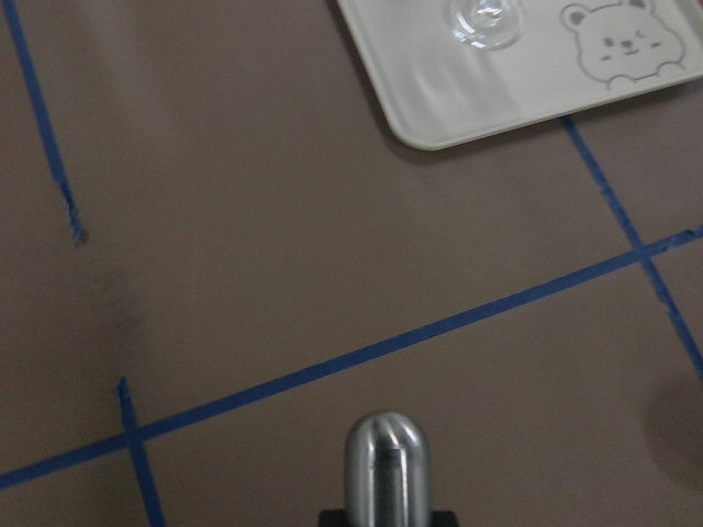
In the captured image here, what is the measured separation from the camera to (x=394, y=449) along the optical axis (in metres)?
0.152

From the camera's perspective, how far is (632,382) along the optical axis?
1.237 ft

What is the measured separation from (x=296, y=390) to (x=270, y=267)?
0.091 meters

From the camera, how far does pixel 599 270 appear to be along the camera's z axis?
396 millimetres

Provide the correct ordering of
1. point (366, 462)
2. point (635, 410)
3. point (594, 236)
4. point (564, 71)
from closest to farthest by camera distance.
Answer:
point (366, 462), point (635, 410), point (594, 236), point (564, 71)

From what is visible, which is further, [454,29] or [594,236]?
[454,29]

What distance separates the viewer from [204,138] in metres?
0.400

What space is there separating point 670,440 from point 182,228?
1.277 feet

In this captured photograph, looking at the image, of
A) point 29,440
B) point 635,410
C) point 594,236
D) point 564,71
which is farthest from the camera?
point 564,71

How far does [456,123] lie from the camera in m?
0.416

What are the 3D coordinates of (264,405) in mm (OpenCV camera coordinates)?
(-61, 97, 355)

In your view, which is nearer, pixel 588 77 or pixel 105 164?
pixel 105 164

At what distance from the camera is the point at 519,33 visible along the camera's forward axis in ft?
1.447

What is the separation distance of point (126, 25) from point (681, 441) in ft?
1.767

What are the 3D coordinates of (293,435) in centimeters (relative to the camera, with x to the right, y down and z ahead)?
(-4.0, 11.6, 35.2)

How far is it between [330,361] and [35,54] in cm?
34.1

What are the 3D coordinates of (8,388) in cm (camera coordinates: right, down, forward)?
(-23.5, 8.3, 34.7)

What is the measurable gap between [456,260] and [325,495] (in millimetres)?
192

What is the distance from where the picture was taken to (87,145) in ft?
1.289

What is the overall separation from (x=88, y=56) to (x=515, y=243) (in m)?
0.373

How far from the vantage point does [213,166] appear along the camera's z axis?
395 mm

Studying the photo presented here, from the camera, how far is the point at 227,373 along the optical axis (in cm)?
35.9

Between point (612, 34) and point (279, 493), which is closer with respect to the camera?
point (279, 493)
